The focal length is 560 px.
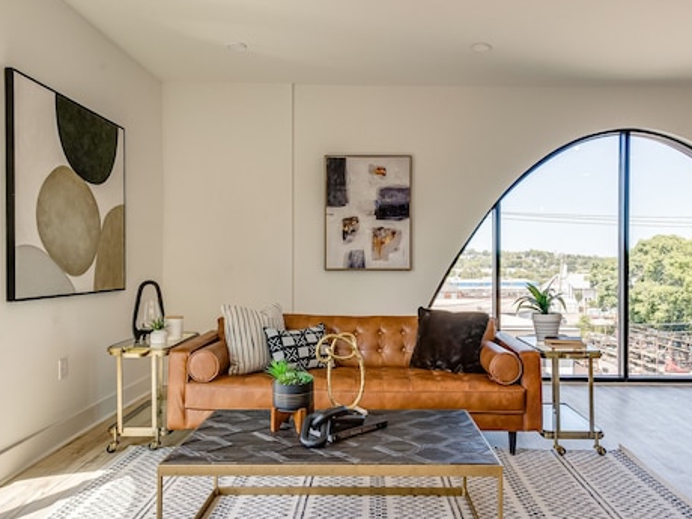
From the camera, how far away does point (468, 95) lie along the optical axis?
4.92 meters

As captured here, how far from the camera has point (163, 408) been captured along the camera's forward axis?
416cm

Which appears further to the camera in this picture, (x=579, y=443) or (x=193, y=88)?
(x=193, y=88)

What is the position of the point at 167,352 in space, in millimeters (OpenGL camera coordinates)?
(-1057, -557, -3360)

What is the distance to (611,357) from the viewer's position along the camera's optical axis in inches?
201

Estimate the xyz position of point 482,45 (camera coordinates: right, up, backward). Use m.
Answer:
(0.96, 1.50, -3.98)

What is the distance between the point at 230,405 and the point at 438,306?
7.98 feet

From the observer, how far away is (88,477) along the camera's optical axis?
287 cm

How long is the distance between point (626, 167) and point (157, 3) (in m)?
4.06

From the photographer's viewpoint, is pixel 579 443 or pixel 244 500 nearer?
pixel 244 500

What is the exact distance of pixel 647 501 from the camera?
8.30ft

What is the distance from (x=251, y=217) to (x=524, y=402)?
2.80 m

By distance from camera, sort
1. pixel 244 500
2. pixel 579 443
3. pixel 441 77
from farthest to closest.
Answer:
pixel 441 77, pixel 579 443, pixel 244 500

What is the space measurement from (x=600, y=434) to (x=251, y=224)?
3150 millimetres

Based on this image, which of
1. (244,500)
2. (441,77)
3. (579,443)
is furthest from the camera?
(441,77)

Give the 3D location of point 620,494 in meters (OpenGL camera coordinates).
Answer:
(1.32, -1.13, -2.62)

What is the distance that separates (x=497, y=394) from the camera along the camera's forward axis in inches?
123

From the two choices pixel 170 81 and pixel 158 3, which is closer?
pixel 158 3

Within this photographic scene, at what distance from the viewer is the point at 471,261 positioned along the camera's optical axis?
508cm

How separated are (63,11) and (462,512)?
11.6 ft

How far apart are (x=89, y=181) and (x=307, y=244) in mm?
1831

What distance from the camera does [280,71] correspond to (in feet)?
15.1

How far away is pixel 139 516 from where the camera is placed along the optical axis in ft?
7.94
